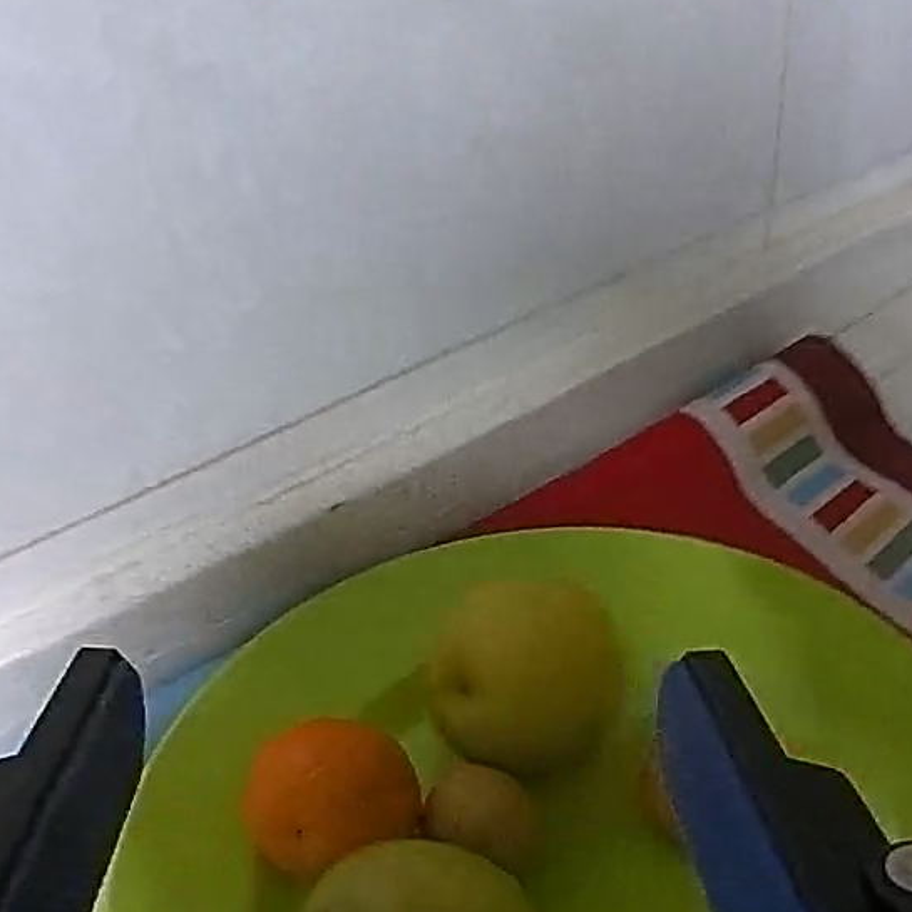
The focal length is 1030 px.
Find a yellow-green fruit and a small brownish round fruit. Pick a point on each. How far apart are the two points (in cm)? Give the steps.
Yellow-green fruit: at (527, 676), depth ≈ 23.2 cm
Small brownish round fruit: at (481, 805), depth ≈ 21.8 cm
Difference across the image ≈ 2.9 cm
Depth difference = 23.2 − 21.8 = 1.4 cm
Distance = √(difference across the image² + depth difference²) = √(2.9² + 1.4²) = 3.2 cm
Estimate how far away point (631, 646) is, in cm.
27.3
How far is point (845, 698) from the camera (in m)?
0.247
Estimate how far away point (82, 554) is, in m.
0.257
